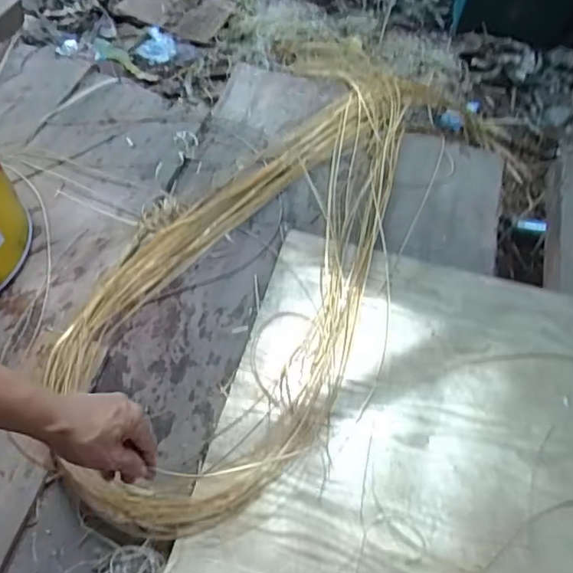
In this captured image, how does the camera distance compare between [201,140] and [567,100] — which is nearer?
[201,140]

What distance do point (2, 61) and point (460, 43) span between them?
115.3 cm

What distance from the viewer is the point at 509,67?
1.48 m

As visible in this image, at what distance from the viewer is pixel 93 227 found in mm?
861

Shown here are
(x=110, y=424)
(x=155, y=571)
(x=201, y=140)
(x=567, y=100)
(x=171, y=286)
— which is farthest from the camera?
(x=567, y=100)

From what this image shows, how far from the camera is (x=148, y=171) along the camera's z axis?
0.94 metres

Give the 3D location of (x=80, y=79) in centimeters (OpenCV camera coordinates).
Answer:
(-38.9, -39.2, 104.8)

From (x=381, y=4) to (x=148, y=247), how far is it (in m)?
1.18

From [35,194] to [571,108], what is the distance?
128.5 cm

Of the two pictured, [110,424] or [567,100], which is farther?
[567,100]

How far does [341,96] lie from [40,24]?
93.2cm

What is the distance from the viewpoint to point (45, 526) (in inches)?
25.06

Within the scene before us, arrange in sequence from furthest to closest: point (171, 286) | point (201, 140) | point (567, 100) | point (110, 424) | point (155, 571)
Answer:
point (567, 100) > point (201, 140) > point (171, 286) > point (155, 571) > point (110, 424)

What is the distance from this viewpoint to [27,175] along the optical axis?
2.984 ft

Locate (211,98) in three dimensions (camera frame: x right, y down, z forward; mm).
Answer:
(-181, -450, 1331)

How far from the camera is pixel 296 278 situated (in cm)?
84.4

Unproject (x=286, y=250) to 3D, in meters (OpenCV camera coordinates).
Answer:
(0.001, -0.056, 0.873)

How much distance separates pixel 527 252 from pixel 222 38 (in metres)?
0.95

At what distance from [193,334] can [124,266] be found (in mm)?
144

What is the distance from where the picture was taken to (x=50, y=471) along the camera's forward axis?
65.7 centimetres

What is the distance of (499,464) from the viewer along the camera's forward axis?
2.290 ft

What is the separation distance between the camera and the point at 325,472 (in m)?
0.68
